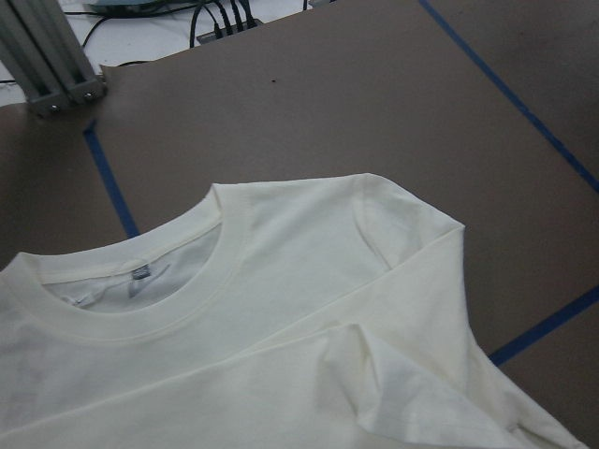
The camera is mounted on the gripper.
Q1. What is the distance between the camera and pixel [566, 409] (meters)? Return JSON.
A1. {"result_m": 0.320}

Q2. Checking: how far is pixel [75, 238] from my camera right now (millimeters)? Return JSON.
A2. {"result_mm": 360}

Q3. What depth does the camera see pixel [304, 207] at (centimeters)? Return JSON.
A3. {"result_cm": 38.3}

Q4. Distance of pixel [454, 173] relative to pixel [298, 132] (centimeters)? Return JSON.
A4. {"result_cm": 15.2}

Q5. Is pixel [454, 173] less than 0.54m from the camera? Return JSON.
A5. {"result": true}

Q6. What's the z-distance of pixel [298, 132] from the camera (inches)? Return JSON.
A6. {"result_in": 16.5}

